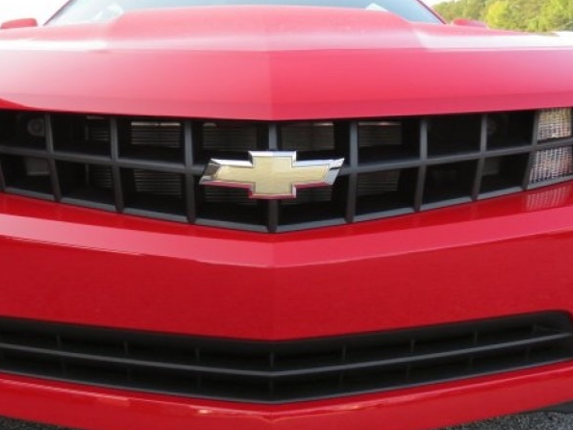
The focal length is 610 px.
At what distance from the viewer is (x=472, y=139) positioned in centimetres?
120

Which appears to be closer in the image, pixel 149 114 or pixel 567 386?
pixel 149 114

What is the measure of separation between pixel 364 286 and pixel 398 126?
1.09ft

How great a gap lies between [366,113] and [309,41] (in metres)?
0.23

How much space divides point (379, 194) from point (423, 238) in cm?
14

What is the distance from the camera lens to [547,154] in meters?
1.28

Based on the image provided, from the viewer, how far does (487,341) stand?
121 cm

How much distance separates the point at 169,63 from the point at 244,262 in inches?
15.1

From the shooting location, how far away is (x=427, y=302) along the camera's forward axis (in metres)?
1.12

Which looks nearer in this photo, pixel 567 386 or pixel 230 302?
pixel 230 302

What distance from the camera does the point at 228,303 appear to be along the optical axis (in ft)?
3.42

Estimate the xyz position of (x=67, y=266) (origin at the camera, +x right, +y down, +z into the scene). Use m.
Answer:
(-0.38, 0.09, 1.04)

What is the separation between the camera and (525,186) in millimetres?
1244

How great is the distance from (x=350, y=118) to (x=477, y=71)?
0.97 feet

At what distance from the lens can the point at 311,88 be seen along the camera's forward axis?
106cm

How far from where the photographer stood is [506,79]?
117 centimetres

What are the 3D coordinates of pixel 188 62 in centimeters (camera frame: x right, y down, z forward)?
(-18, -28, 108)

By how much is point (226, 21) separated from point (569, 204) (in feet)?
2.69

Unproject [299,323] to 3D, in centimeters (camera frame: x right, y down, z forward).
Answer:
(2, 19, 106)

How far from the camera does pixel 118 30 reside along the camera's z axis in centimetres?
131
